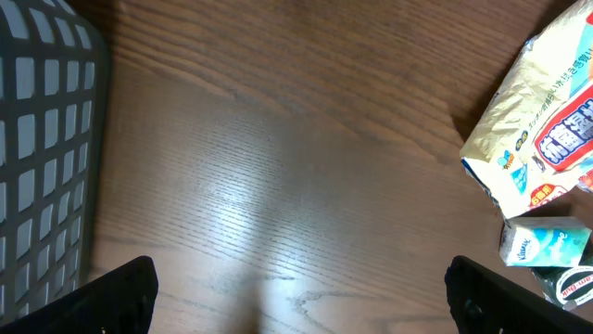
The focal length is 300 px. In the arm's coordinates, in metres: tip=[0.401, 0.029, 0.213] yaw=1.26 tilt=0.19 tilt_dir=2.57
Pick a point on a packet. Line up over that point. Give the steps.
Packet: at (528, 147)
Going straight down, the gripper lands at: (286, 143)
Error right in the picture ≈ 0.221 m
Error up in the picture ≈ 0.006 m
Picture right, in the arm's axes = (cos(yaw), sin(yaw)) = (cos(1.26), sin(1.26)) = (0.306, 0.952)
Picture up, in the arm's axes = (-sin(yaw), cos(yaw)) = (-0.952, 0.306)
Move = error right × picture right + error up × picture up = 0.221 × (0.306, 0.952) + 0.006 × (-0.952, 0.306) = (0.062, 0.212) m
Goal = tip + move = (0.401, 0.029) + (0.062, 0.212) = (0.463, 0.241) m
Distance to move = √(0.062² + 0.212²) = 0.221 m
Lined up before the move (within 0.02 m)? 0.221 ≥ 0.02, so no
